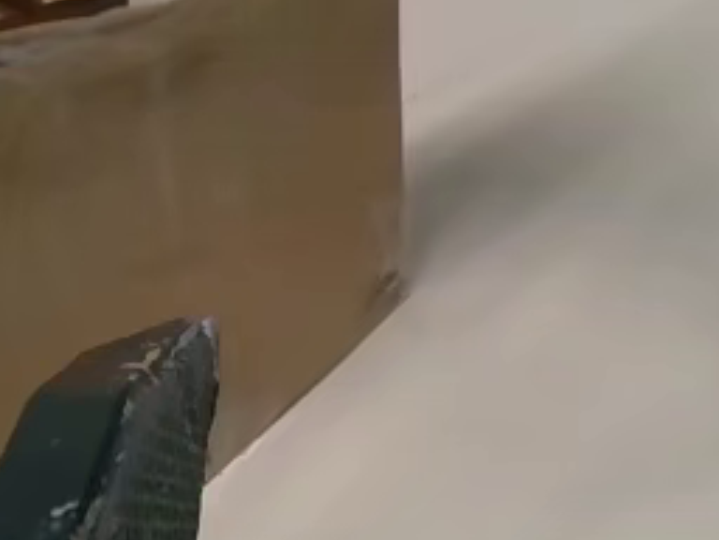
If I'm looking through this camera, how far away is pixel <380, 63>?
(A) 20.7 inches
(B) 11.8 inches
(B)

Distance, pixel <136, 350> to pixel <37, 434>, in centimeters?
1.7 centimeters.

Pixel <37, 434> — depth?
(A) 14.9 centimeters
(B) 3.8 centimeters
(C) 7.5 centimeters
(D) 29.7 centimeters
(C)

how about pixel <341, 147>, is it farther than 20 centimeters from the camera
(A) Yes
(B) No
(A)

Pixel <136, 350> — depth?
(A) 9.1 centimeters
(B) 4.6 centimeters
(A)

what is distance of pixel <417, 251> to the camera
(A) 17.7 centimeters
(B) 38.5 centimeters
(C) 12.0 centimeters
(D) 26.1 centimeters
(B)

